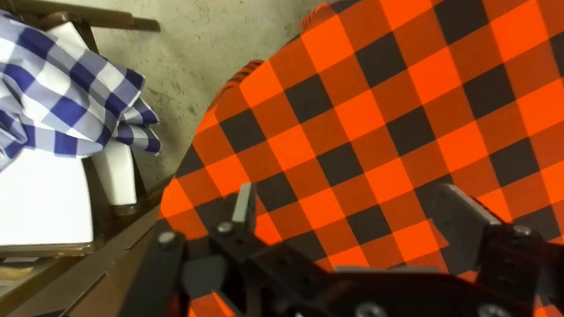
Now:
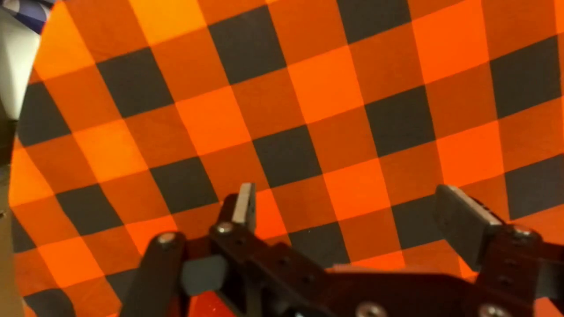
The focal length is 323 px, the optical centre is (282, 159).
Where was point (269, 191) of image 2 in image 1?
hidden
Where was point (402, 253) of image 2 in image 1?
hidden
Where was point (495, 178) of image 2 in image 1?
[436, 254]
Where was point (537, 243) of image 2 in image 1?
on the gripper
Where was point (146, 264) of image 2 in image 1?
on the gripper
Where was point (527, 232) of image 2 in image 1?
on the gripper
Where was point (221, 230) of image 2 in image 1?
on the gripper
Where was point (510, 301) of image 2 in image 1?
on the gripper
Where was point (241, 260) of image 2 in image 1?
on the gripper
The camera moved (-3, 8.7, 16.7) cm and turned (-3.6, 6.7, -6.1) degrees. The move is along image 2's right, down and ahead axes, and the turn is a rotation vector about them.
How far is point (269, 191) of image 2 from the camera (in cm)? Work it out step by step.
In image 1: hidden, so can't triangulate
Depth ≈ 23.9 cm
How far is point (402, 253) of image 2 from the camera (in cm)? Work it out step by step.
In image 1: hidden, so can't triangulate
Depth ≈ 25.0 cm
